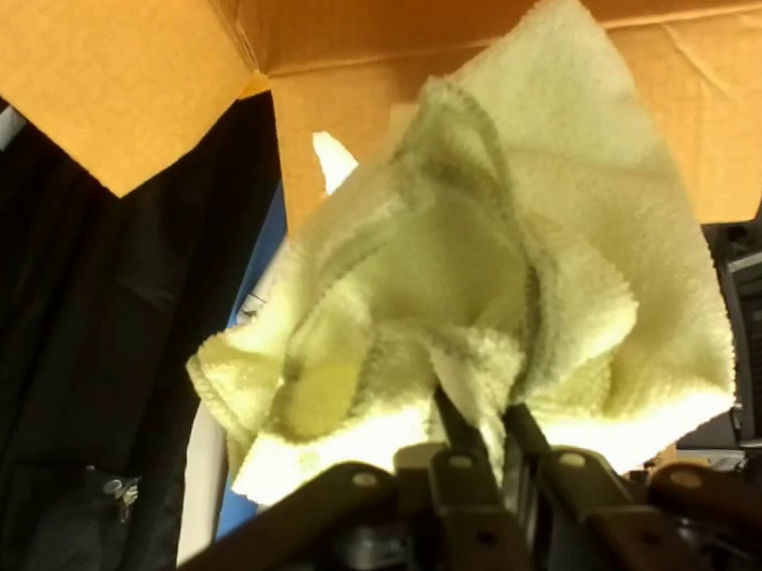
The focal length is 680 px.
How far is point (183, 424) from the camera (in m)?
0.781
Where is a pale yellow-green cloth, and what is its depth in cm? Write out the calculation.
Position in the image: (497, 276)
Endpoints: (199, 394), (685, 195)
Apparent size = √((685 - 199)² + (394 - 195)²) = 525 px
True size ≈ 13.5 cm
Distance = focal length × true size / apparent size = 680 × 13.5 / 525 = 17.5 cm
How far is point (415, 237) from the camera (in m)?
0.166
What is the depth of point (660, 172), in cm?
17.1
